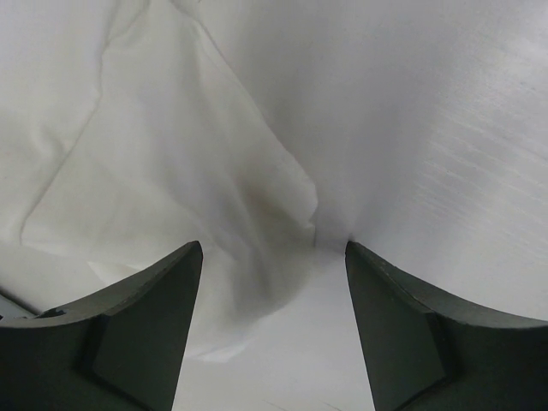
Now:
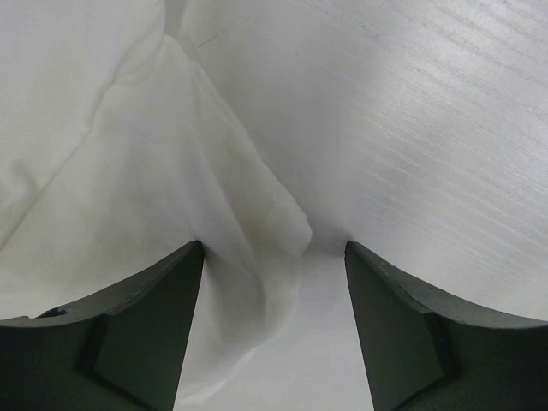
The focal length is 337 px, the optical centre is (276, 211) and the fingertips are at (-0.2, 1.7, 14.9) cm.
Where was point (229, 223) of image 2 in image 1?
[231, 191]
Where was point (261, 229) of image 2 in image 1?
[264, 197]
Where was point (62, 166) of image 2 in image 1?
[82, 130]
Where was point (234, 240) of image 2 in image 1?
[235, 210]
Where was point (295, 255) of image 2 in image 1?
[300, 222]
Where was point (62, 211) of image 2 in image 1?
[86, 172]
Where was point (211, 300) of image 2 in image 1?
[221, 266]
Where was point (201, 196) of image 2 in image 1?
[204, 162]
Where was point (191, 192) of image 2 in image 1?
[195, 158]
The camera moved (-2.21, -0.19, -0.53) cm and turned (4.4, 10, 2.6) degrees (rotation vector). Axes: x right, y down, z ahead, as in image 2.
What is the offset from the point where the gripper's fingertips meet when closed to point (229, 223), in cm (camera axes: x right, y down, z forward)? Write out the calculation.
Same point in image 1: (231, 191)
Lens distortion: small
Without the rotation = (231, 191) rotated by (-4.4, -10, -2.6) degrees = (169, 220)
Disparity in x = 169 - 229 = -60 px
Pixels from centre = 169 - 276 = -107 px
Depth = (focal length * move right - pixels from centre * move ahead) / disparity = (337 * (-2.21) - (-107) * (-0.53)) / (-60) = (-744.77 - 56.71) / (-60) = -801.48 / (-60) = 13.4 cm
Right of the camera = (x - centre x) * depth / focal length = (229 - 276) * 13.4 / 337 = -1.9 cm
Down from the camera = (y - centre y) * depth / focal length = (223 - 211) * 13.4 / 337 = 0.5 cm
From the fingertips = (right, down, depth) - fingertips = (-1.9, 0.5, 13.4) - (-0.2, 1.7, 14.9) = (-1.7, -1.2, -1.5) cm
Is that point where the fingertips would close? no
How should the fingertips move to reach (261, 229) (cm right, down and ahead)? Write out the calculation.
Same point in image 1: (264, 197)
Lens distortion: small
Without the rotation = (264, 197) rotated by (-4.4, -10, -2.6) degrees = (204, 225)
Disparity in x = 204 - 261 = -57 px
Pixels from centre = 204 - 276 = -72 px
Depth = (focal length * move right - pixels from centre * move ahead) / disparity = (337 * (-2.21) - (-72) * (-0.53)) / (-57) = (-744.77 - 38.16) / (-57) = -782.93 / (-57) = 13.7 cm
Right of the camera = (x - centre x) * depth / focal length = (261 - 276) * 13.7 / 337 = -0.6 cm
Down from the camera = (y - centre y) * depth / focal length = (229 - 211) * 13.7 / 337 = 0.7 cm
From the fingertips = (right, down, depth) - fingertips = (-0.6, 0.7, 13.7) - (-0.2, 1.7, 14.9) = (-0.4, -1.0, -1.2) cm
Is that point where the fingertips would close? maybe
